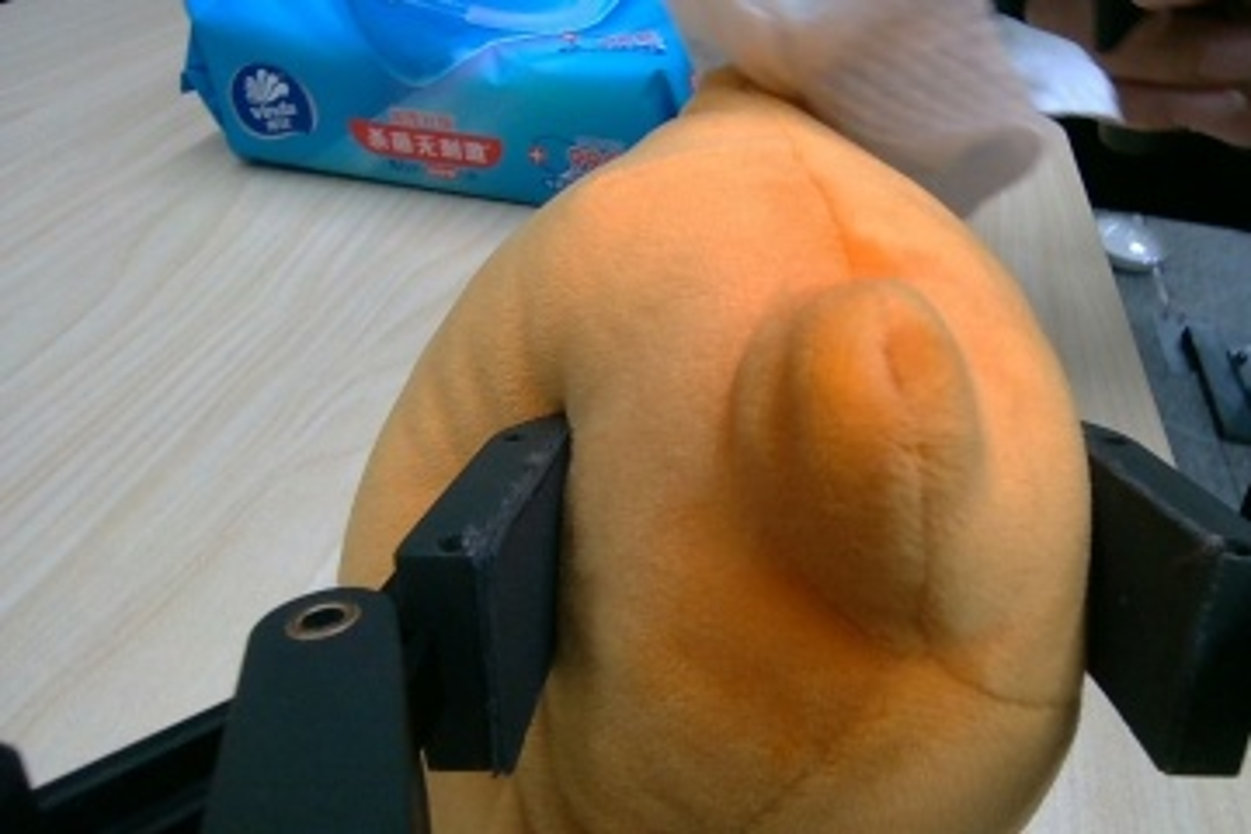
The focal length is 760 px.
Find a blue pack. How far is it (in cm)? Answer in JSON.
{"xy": [474, 95], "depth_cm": 27.8}
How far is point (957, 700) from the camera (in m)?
0.074
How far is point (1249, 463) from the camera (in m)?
1.161
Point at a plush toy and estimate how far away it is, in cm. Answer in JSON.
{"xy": [766, 321], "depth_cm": 8.0}
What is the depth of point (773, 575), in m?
0.077
